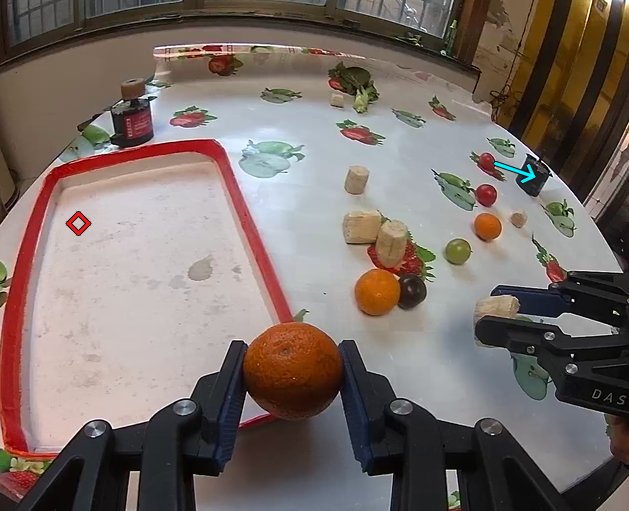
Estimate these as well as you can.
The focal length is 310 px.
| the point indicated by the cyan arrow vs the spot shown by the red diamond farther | the point indicated by the cyan arrow |
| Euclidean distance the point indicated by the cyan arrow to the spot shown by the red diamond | 697 millimeters |
